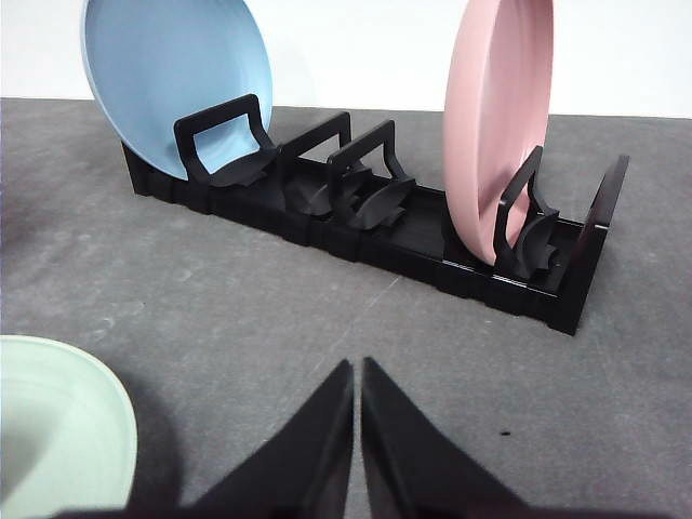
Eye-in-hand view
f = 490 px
| lens-to-point [90, 283] distance | 348 mm |
| the pink plate at [497, 120] observed depth | 364 mm |
| distance from camera to the blue plate at [174, 76] | 447 mm |
| point [230, 49] depth from viewpoint | 493 mm |
